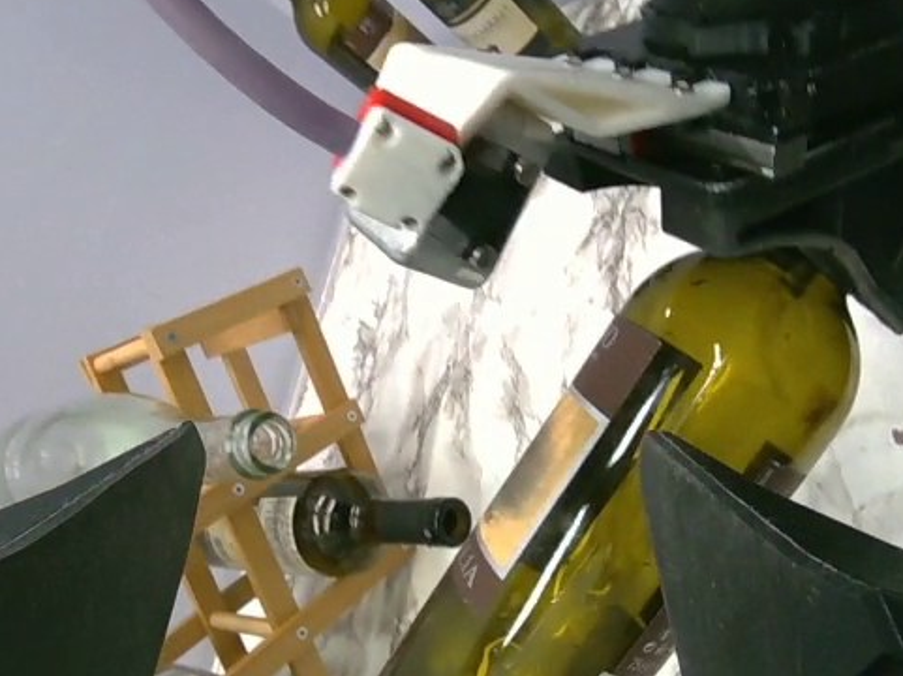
<question>Given that the brown label at (x=778, y=470) won't move, must the wine rack at (x=228, y=327) go left or right to reach it? Format: JSON</question>
<answer>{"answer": "right"}</answer>
<question>Benchmarked against the wine rack at (x=228, y=327), is the brown label at (x=778, y=470) farther or closer from the viewer's standpoint? Format: JSON</question>
<answer>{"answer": "closer"}</answer>
<question>Toward the brown label at (x=778, y=470), does the wine rack at (x=228, y=327) need to move up or down in the image? Format: JSON</question>
<answer>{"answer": "down"}</answer>
